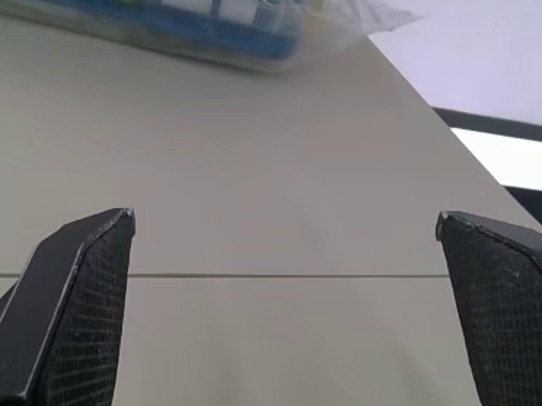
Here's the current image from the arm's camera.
Measured from the camera, is the point at 28,341 farther than the point at 456,230?
[A] Yes
[B] No
[B]
From the camera, how far is the point at 299,288?
[A] 10.8 centimetres
[B] 52.1 centimetres
[C] 23.8 centimetres
[C]
Can you tell if the point at 455,224 is closer to the camera than the point at 37,300?
[A] No
[B] Yes
[A]
